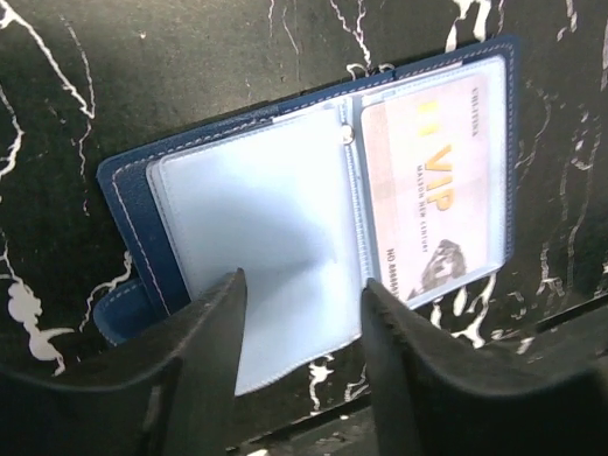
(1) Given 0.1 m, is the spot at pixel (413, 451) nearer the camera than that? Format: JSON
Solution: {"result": true}
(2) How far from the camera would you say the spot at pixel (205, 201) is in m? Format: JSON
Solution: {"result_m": 0.148}
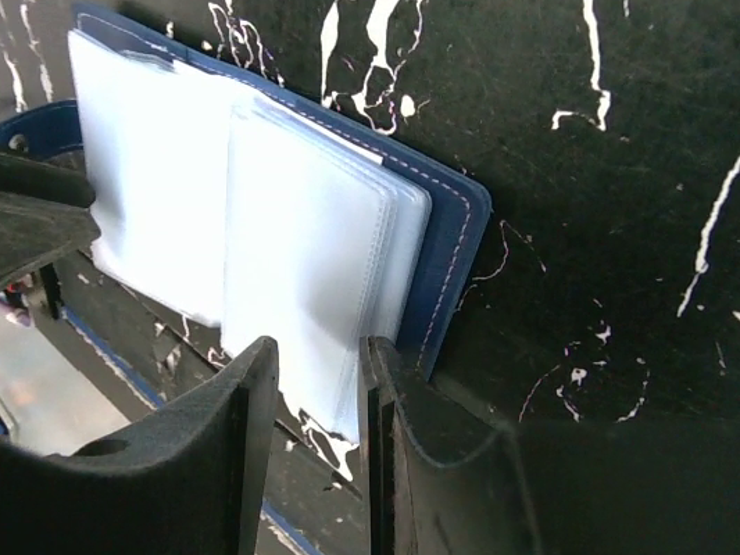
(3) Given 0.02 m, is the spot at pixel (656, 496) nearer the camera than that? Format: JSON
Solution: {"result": false}
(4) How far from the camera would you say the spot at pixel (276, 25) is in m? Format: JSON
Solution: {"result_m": 0.139}
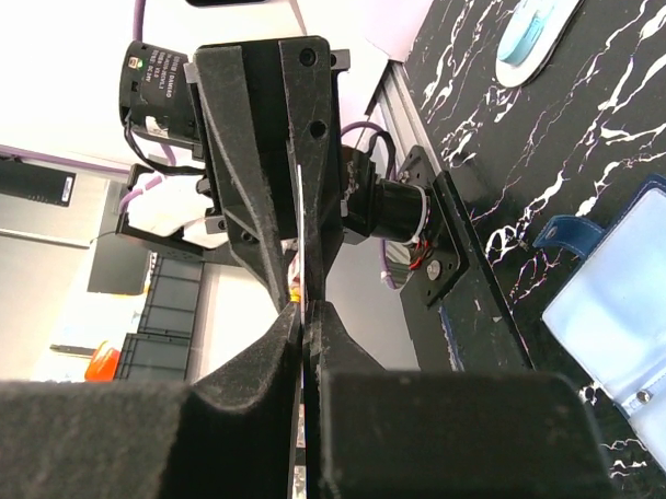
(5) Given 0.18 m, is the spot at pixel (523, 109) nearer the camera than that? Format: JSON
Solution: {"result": false}
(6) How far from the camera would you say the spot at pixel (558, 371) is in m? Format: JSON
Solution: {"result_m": 0.268}
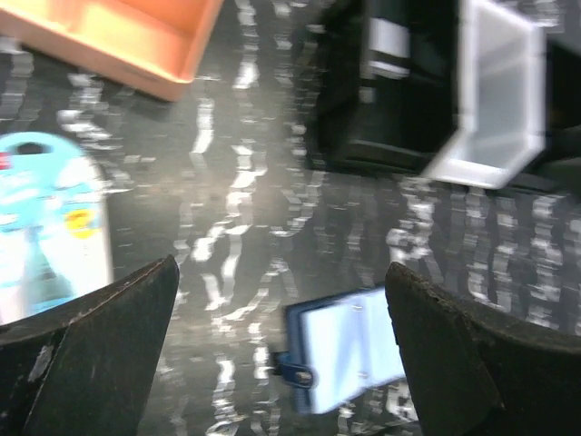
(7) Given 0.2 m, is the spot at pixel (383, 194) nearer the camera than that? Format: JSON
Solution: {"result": false}
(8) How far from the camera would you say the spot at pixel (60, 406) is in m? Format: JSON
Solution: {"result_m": 0.072}
